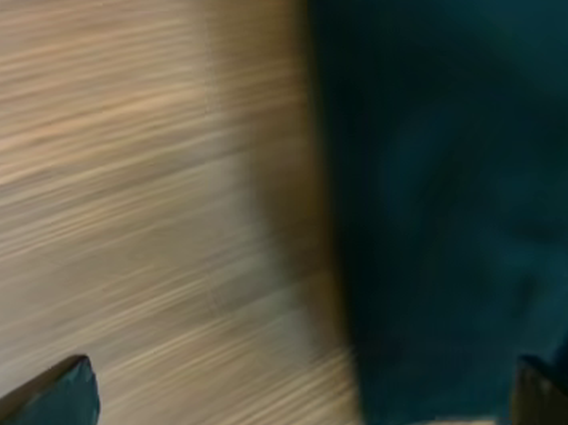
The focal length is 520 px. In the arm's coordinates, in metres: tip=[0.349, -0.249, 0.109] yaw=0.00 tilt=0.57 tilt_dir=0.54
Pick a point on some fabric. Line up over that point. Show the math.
Fabric: pixel (511, 23)
Spot straight below the gripper: (154, 235)
Offset right in the image ≈ 0.186 m
Offset up in the image ≈ 0.093 m
Image right, in the arm's axes = (cos(yaw), sin(yaw)) = (cos(0.00), sin(0.00)) = (1.000, 0.000)
Image up, in the arm's axes = (-sin(yaw), cos(yaw)) = (0.000, 1.000)
Move = offset right * image right + offset up * image up = 0.186 * (1.000, 0.000) + 0.093 * (0.000, 1.000) = (0.186, 0.093) m
Target = tip + move = (0.349, -0.249) + (0.186, 0.093) = (0.535, -0.156) m
Length of the move = sqrt(0.186^2 + 0.093^2) = 0.208 m
Lined up already (within 0.02 m)? 0.208 >= 0.02, so no
